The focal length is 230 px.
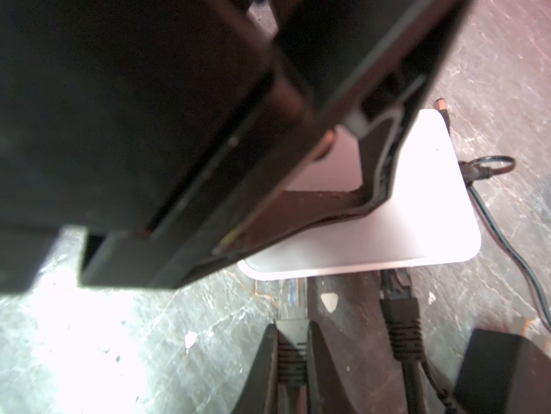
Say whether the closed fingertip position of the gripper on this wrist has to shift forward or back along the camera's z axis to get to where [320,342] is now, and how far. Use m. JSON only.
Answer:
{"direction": "back", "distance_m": 0.017}

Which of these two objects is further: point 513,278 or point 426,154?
point 513,278

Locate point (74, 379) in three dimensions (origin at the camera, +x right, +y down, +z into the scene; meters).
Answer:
(-0.071, 0.058, 0.088)

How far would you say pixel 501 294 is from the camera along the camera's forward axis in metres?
0.13

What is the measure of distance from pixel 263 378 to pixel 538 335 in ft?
0.57

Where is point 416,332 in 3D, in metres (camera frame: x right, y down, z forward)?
(0.056, 0.046, 0.090)

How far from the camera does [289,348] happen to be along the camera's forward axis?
86 millimetres

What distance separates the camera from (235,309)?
10.4 cm

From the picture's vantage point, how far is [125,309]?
0.10m

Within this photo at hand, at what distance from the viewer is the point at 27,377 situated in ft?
0.28

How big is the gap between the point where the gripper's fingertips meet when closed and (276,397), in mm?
23

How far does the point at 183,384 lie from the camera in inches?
3.69

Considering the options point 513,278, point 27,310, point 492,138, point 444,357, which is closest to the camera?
point 27,310

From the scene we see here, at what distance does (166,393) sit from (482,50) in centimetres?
32.8

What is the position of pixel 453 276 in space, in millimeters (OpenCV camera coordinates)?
(103, 38, 130)

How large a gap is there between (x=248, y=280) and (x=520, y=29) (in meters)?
0.36

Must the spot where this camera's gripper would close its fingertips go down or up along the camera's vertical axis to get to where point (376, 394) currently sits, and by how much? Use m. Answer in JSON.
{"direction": "down", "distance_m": 0.032}

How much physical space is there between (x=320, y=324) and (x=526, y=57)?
0.32m

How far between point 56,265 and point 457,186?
0.17 m

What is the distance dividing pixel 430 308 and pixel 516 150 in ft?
0.49

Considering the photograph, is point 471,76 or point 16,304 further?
point 471,76

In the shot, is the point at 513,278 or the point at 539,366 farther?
the point at 513,278

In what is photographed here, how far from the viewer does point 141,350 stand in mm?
94

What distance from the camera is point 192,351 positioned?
97 millimetres

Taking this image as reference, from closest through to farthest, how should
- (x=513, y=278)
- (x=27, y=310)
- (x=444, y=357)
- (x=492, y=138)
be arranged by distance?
(x=27, y=310) → (x=444, y=357) → (x=513, y=278) → (x=492, y=138)

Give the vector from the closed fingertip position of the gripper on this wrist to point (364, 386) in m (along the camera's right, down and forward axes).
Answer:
(0.037, 0.028, 0.010)

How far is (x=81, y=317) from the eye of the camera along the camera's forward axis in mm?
94
